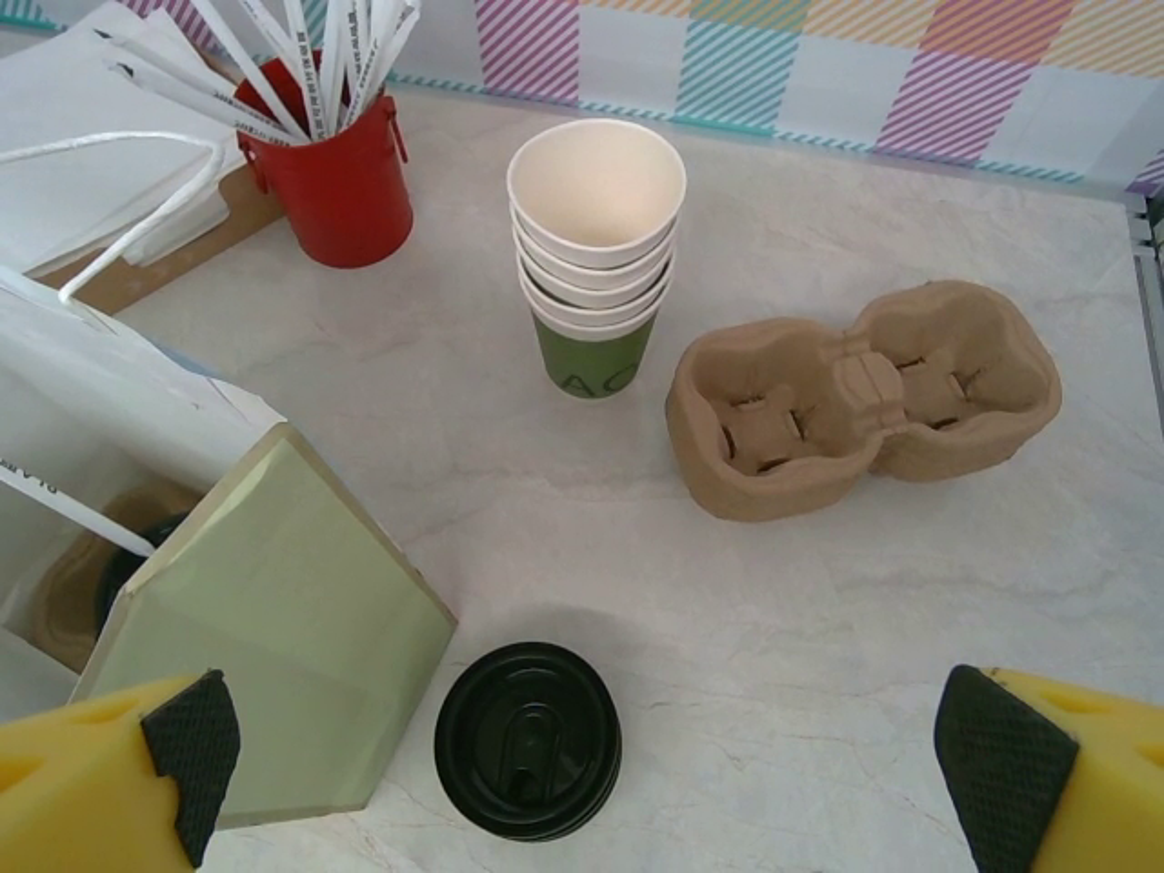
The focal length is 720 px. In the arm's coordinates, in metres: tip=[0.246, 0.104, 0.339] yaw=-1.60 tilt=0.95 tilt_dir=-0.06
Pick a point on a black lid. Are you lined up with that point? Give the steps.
Black lid: pixel (528, 726)
Going straight down, the gripper lands at: (566, 792)
Offset right in the picture ≈ -0.019 m
Offset up in the picture ≈ 0.030 m
Picture right, in the arm's axes = (cos(yaw), sin(yaw)) = (cos(-1.60), sin(-1.60)) = (-0.029, -1.000)
Picture up, in the arm's axes = (-sin(yaw), cos(yaw)) = (1.000, -0.029)
Move = offset right * picture right + offset up * picture up = -0.019 * (-0.029, -1.000) + 0.030 * (1.000, -0.029) = (0.031, 0.018) m
Target = tip + move = (0.246, 0.104) + (0.031, 0.018) = (0.277, 0.122) m
Distance to move = sqrt(0.031^2 + 0.018^2) = 0.036 m
Lined up (within 0.02 m)? 0.036 >= 0.02, so no
